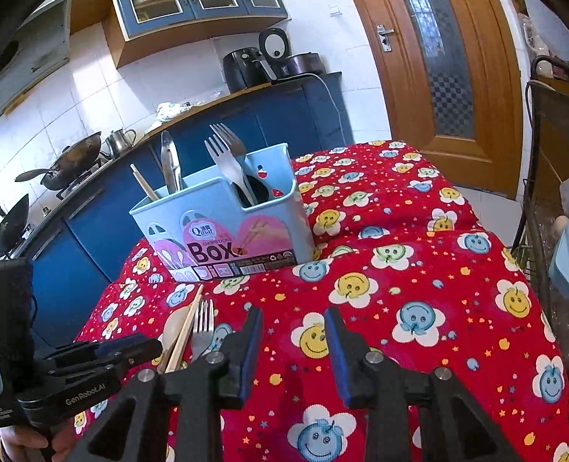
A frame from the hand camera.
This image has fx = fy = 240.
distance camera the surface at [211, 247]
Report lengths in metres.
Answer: 0.235 metres or so.
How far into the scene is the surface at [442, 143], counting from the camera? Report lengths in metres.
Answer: Roughly 1.115 metres from the viewpoint.
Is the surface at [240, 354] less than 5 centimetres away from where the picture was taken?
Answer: no
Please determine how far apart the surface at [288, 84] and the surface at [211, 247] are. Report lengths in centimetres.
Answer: Looks like 111.3 centimetres.
